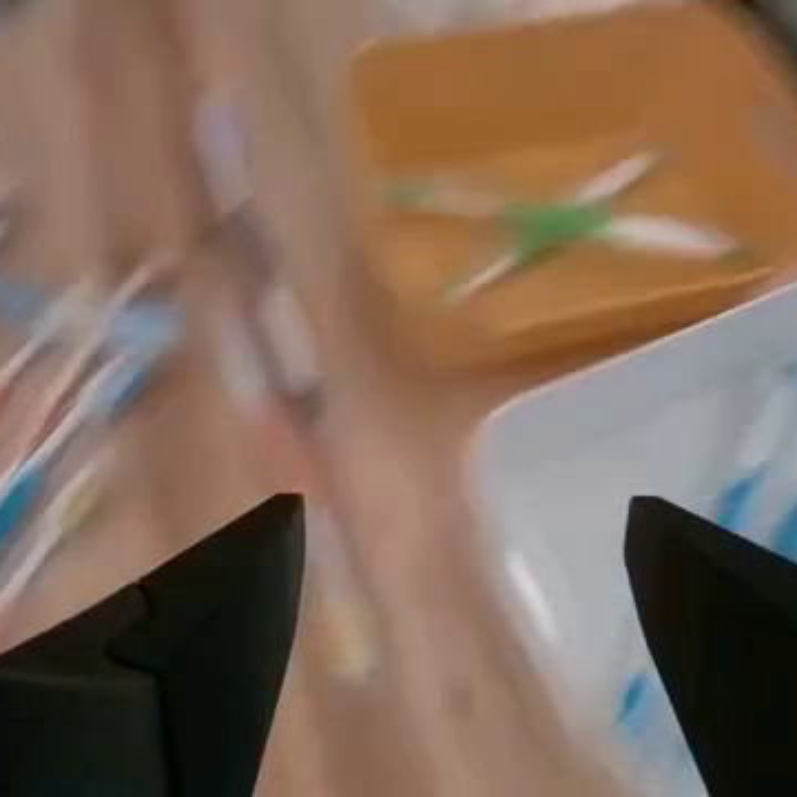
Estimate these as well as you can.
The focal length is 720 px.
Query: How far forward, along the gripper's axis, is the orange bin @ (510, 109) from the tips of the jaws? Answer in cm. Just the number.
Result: 29.8
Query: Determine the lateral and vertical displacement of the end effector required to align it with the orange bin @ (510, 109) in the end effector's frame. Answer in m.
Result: 0.045 right, then 0.067 up
